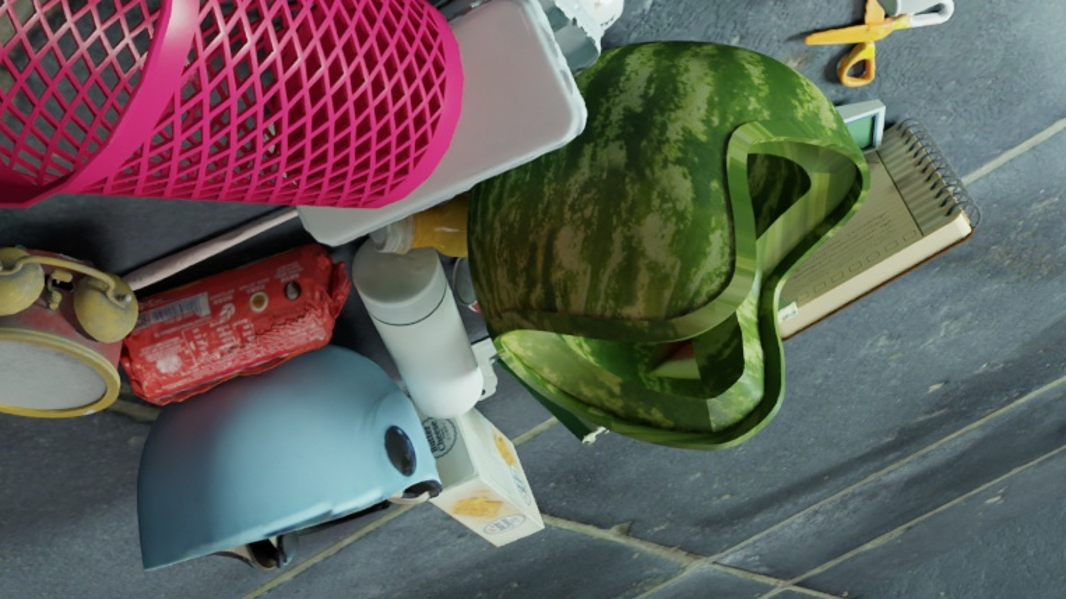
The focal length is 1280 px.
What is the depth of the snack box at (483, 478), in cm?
126.4
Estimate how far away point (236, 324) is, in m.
0.876
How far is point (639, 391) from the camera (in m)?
1.001
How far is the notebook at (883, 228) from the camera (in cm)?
100.3
